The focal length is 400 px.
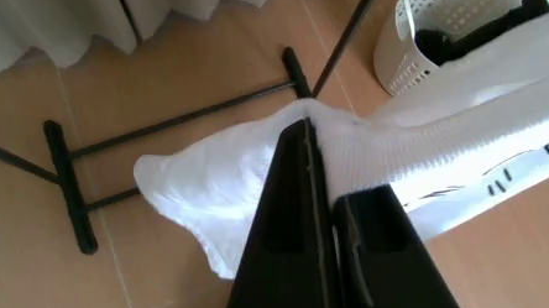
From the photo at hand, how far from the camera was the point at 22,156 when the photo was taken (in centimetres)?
116.7

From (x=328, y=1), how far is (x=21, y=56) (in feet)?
3.248

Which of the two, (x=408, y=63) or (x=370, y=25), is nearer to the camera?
(x=408, y=63)

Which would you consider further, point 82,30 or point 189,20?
point 189,20

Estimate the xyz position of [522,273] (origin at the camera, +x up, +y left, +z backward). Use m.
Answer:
(-0.376, -0.778, -1.240)

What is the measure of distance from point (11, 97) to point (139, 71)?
1.202ft

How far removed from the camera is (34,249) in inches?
44.01

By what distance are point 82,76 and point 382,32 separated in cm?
92.5

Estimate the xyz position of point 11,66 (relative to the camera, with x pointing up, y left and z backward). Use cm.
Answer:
(26.1, 77.8, -122.0)

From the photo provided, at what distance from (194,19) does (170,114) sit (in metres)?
0.332

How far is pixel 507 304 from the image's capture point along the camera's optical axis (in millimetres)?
1211

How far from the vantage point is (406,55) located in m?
1.074

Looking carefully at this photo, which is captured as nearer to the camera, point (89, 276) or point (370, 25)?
point (89, 276)

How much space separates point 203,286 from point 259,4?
2.913 feet

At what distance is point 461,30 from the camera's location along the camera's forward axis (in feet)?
4.360

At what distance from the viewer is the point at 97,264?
44.38 inches

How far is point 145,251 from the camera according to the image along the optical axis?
3.770 feet

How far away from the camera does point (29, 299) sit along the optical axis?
1087 mm

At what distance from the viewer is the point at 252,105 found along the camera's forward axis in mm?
1279

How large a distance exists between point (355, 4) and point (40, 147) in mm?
1109

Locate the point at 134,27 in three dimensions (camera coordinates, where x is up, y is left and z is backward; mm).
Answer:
(369, 407, -1190)
